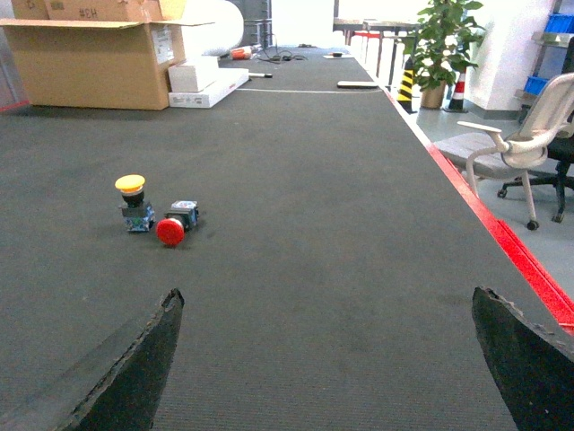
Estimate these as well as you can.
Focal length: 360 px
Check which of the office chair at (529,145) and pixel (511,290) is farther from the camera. office chair at (529,145)
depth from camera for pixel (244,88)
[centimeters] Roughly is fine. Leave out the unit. 146
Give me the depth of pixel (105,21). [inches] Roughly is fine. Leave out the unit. 41
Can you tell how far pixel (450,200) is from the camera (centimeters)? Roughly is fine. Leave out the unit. 64
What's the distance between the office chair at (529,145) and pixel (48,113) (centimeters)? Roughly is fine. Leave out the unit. 186
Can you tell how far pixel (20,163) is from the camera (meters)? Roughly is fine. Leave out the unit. 0.77
